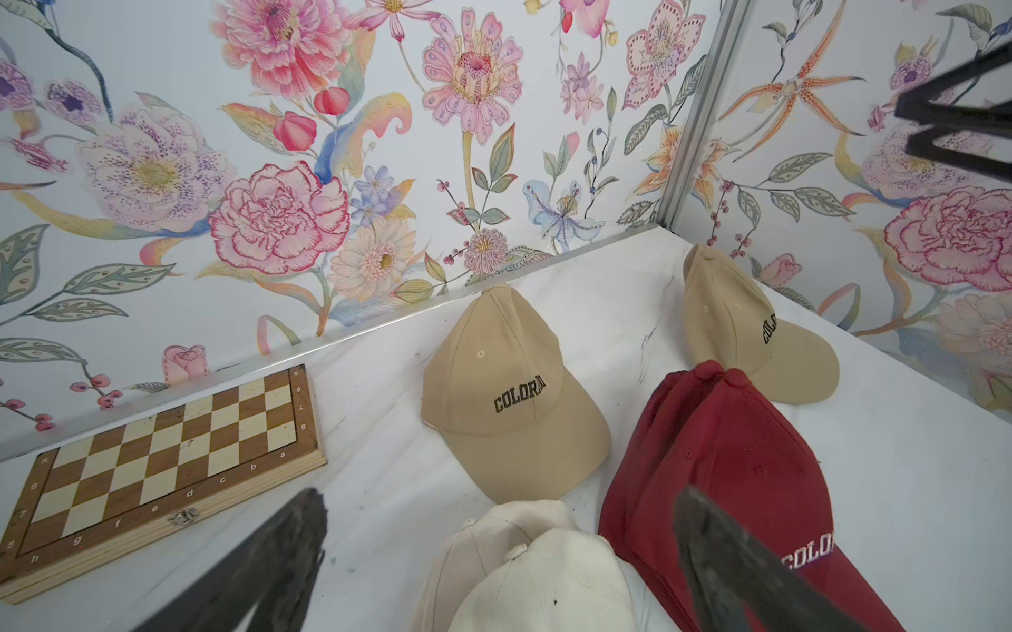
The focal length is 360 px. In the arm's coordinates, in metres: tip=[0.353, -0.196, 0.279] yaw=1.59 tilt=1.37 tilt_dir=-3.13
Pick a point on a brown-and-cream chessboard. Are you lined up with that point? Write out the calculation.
Brown-and-cream chessboard: pixel (164, 464)
Going straight down, the gripper lands: below the picture
Offset right in the picture ≈ -0.312 m
Offset up in the picture ≈ 0.133 m
Picture right, in the arm's axes = (cos(yaw), sin(yaw)) = (cos(1.59), sin(1.59)) = (-0.019, 1.000)
Picture up, in the arm's axes = (-sin(yaw), cos(yaw)) = (-1.000, -0.019)
Move = offset right · picture right + offset up · picture up = -0.312 · (-0.019, 1.000) + 0.133 · (-1.000, -0.019) = (-0.127, -0.315) m
Target = tip + move = (0.353, -0.196) + (-0.127, -0.315) = (0.226, -0.511) m
Length of the move = √((-0.127)² + (-0.315)²) = 0.340 m
Lined up (within 0.02 m)? 0.340 ≥ 0.02, so no
